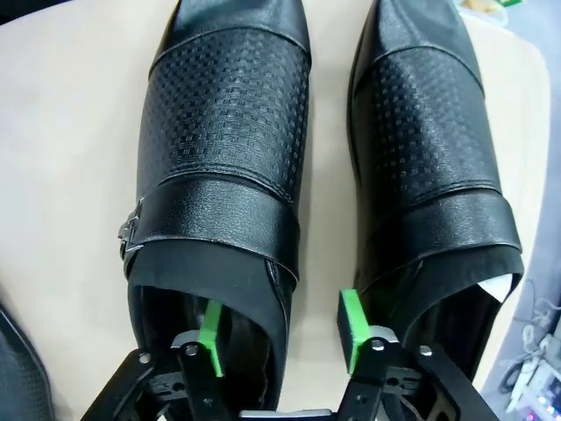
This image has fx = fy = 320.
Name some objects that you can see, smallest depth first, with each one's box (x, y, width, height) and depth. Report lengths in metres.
black leather shoe: [348, 0, 175, 377]; 0.115 m
black leather shoe: [122, 0, 189, 411]; 0.117 m
white cable: [532, 310, 19, 19]; 1.315 m
white cable: [522, 325, 15, 28]; 1.336 m
white cable: [498, 353, 31, 14]; 1.380 m

